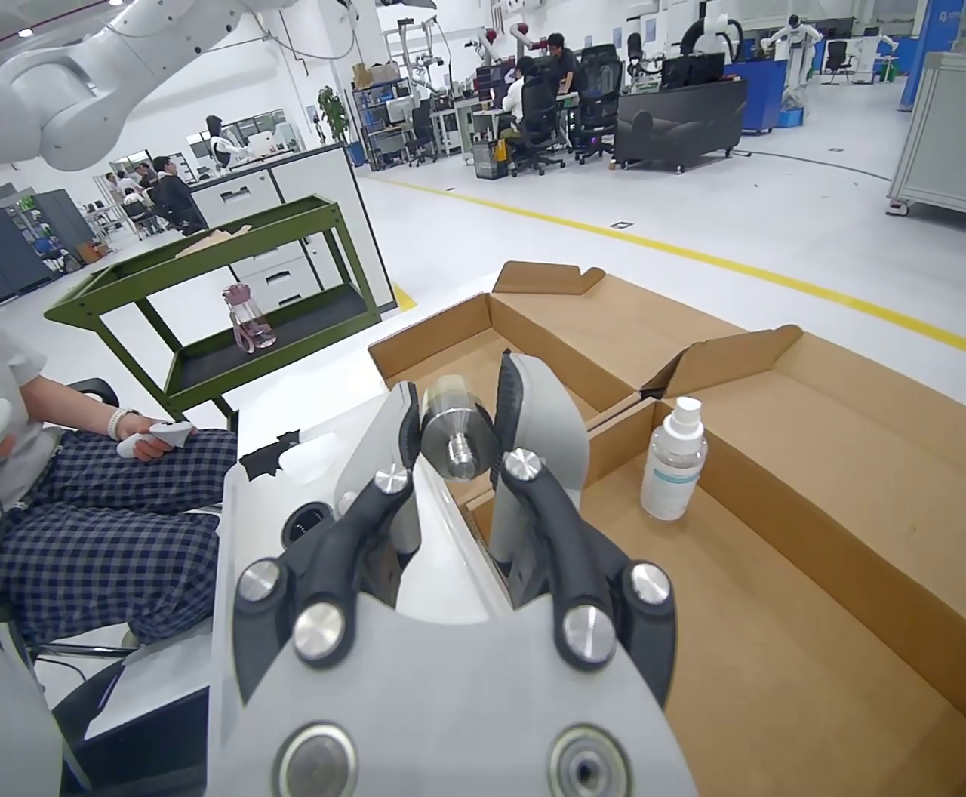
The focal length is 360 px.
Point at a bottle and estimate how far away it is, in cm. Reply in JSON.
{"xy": [672, 464], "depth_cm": 26.3}
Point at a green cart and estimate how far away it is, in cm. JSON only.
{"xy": [205, 264], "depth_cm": 84.3}
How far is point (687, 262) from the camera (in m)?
1.85
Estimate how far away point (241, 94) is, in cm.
493.7
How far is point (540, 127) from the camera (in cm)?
382.6
